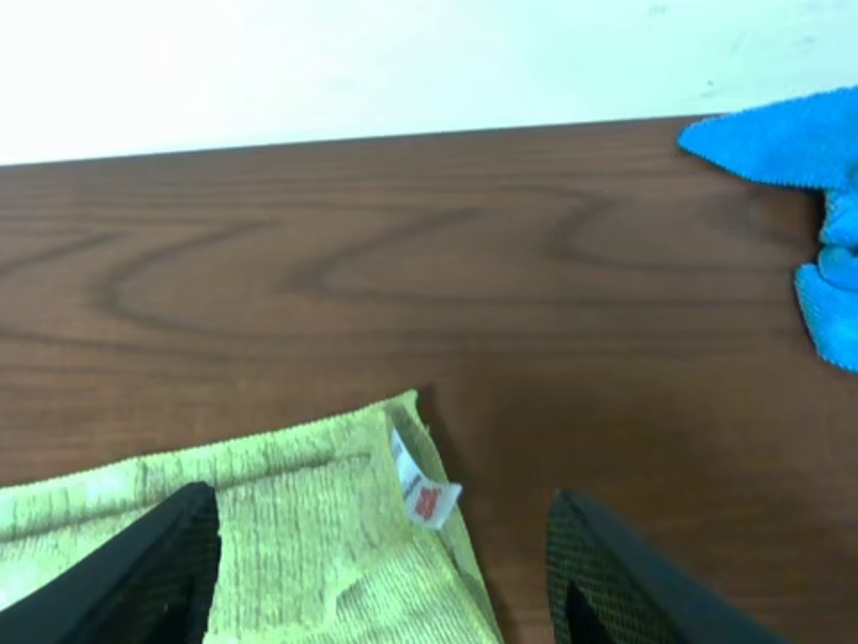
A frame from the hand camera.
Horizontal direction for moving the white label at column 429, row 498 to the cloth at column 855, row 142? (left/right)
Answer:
Right
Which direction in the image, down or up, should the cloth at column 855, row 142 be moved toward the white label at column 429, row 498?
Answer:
Down
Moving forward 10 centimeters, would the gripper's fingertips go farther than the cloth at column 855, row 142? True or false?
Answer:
False
